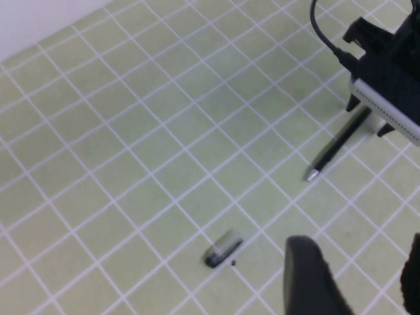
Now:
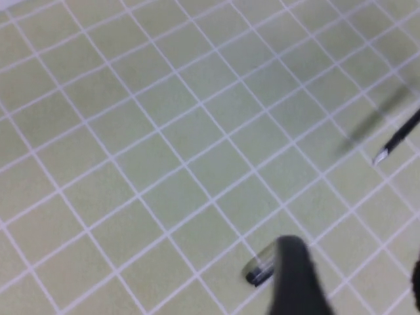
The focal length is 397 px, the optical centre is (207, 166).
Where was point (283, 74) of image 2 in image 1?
[231, 95]
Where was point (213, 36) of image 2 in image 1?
[171, 70]
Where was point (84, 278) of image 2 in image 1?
[71, 270]
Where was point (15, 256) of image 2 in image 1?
[14, 256]
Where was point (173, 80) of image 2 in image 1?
[139, 107]
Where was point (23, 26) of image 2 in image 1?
[15, 74]
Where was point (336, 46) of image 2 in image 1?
[274, 69]
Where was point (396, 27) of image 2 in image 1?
[325, 50]
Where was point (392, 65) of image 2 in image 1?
[322, 81]
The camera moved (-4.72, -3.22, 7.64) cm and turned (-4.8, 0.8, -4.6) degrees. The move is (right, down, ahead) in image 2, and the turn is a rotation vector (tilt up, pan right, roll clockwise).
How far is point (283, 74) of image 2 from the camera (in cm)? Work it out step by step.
Match in image 1: (231, 95)
Lens distortion: small
Corrected for the turn = (231, 95) rotated by (4.8, -0.8, 4.6) degrees = (233, 62)
Disparity in x = 233 - 283 = -50 px
Pixels from centre = 233 - 207 = 26 px
Depth = (focal length * move right - pixels from centre * move ahead) / disparity = (397 * (-4.72) - 26 * 7.64) / (-50) = (-1873.84 - 198.64) / (-50) = -2072.48 / (-50) = 41.4 cm
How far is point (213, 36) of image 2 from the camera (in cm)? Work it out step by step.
Match in image 1: (171, 70)
Lens distortion: small
Corrected for the turn = (171, 70) rotated by (4.8, -0.8, 4.6) degrees = (174, 31)
Disparity in x = 174 - 213 = -39 px
Pixels from centre = 174 - 207 = -33 px
Depth = (focal length * move right - pixels from centre * move ahead) / disparity = (397 * (-4.72) - (-33) * 7.64) / (-39) = (-1873.84 - (-252.12)) / (-39) = -1621.72 / (-39) = 41.6 cm
